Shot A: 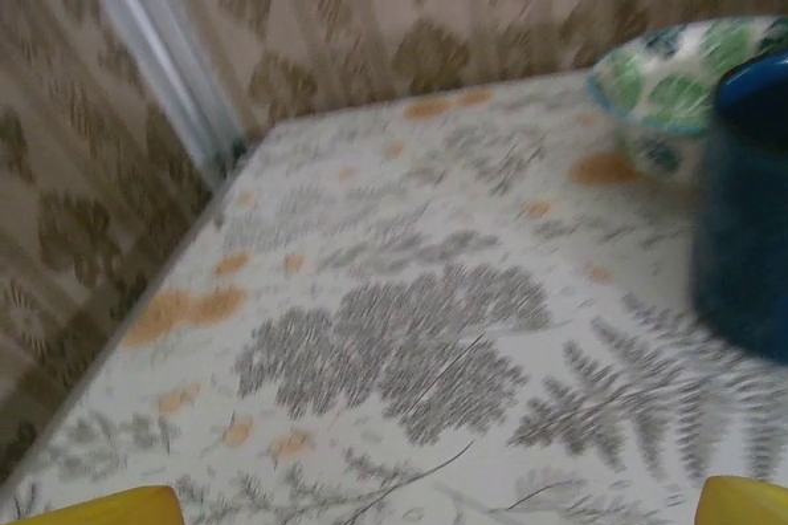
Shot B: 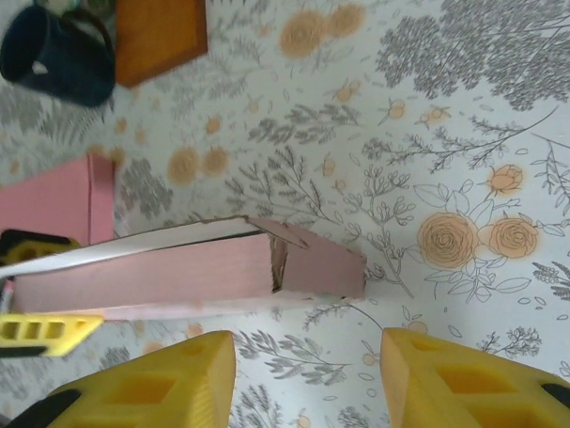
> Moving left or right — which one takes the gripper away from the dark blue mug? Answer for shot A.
Left
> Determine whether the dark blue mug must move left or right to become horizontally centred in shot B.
Right
